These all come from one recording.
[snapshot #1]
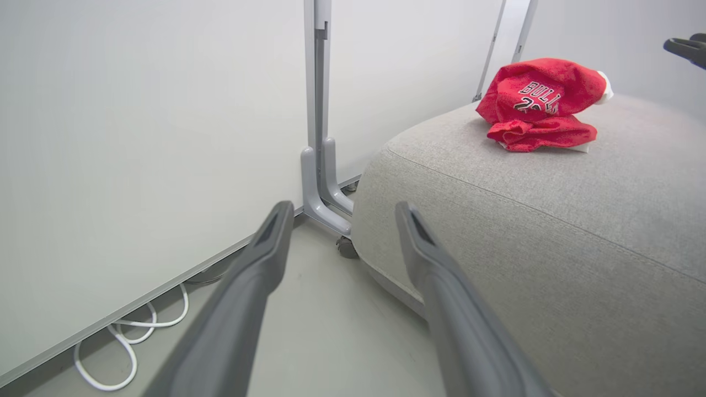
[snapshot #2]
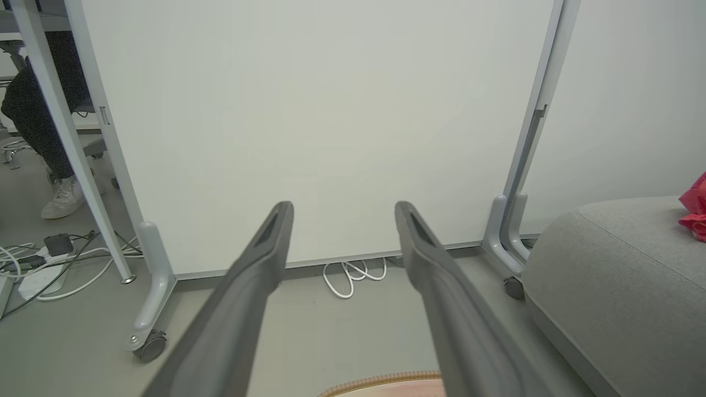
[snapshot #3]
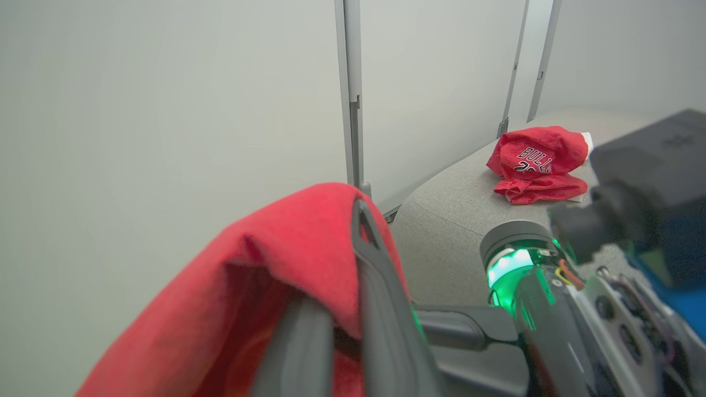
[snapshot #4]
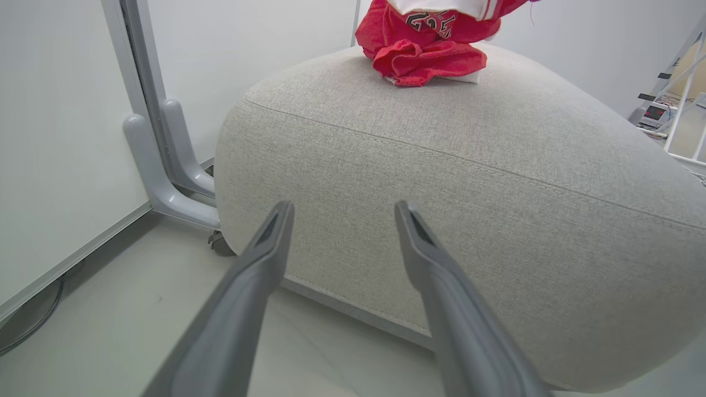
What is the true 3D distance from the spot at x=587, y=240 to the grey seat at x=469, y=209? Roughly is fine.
4 inches
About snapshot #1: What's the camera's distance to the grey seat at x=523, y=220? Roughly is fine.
12 inches
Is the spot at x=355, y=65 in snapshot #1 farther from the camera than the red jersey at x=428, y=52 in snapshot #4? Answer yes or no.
Yes
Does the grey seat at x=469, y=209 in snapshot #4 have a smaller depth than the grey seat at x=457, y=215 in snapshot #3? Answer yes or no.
Yes
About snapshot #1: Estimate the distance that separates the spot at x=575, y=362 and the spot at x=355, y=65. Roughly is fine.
27 inches
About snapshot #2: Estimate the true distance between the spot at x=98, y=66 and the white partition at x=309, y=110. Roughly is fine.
16 inches
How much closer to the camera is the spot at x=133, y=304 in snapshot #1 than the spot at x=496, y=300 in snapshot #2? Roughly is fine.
11 inches
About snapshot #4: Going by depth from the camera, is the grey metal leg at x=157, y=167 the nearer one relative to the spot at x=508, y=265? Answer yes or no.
No
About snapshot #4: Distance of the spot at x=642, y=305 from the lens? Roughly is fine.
8 inches
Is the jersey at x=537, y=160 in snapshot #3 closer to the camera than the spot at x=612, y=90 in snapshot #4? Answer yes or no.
Yes
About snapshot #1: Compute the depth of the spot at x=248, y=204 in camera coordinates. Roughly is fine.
23 inches
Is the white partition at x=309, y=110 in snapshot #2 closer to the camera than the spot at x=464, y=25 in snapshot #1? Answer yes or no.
Yes
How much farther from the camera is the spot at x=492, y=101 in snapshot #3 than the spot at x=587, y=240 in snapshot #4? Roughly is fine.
42 inches
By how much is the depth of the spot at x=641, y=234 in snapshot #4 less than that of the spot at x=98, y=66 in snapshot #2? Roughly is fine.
11 inches
